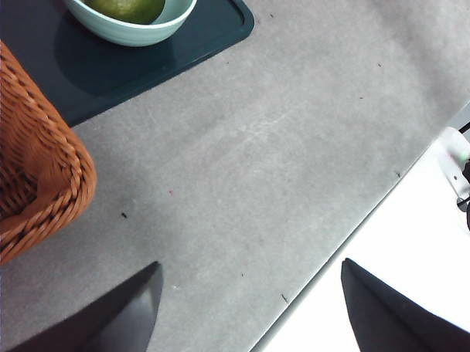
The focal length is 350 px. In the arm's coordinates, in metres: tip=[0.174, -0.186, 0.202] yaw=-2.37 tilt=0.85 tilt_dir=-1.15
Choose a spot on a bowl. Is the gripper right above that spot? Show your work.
Bowl: at (120, 32)
Where the gripper would land: (173, 312)
Error right in the image: about -0.070 m
Error up in the image: about 0.209 m
Image right, in the arm's axes = (cos(yaw), sin(yaw)) = (cos(-2.37), sin(-2.37)) = (-0.717, -0.697)
Image up, in the arm's axes = (-sin(yaw), cos(yaw)) = (0.697, -0.717)
Move = error right * image right + error up * image up = -0.070 * (-0.717, -0.697) + 0.209 * (0.697, -0.717) = (0.196, -0.101) m
New position = tip + move = (0.174, -0.186) + (0.196, -0.101) = (0.370, -0.287) m
Distance to move = sqrt(0.196^2 + (-0.101)^2) = 0.220 m
Lined up (within 0.02 m)? 0.220 >= 0.02, so no
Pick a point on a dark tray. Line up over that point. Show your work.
Dark tray: at (86, 73)
Where the gripper would land: (173, 312)
Error right in the image: about -0.094 m
Error up in the image: about 0.192 m
Image right, in the arm's axes = (cos(yaw), sin(yaw)) = (cos(-2.37), sin(-2.37)) = (-0.717, -0.697)
Image up, in the arm's axes = (-sin(yaw), cos(yaw)) = (0.697, -0.717)
Move = error right * image right + error up * image up = -0.094 * (-0.717, -0.697) + 0.192 * (0.697, -0.717) = (0.201, -0.072) m
New position = tip + move = (0.174, -0.186) + (0.201, -0.072) = (0.375, -0.258) m
Distance to move = sqrt(0.201^2 + (-0.072)^2) = 0.214 m
Lined up before the move (within 0.02 m)? 0.214 >= 0.02, so no
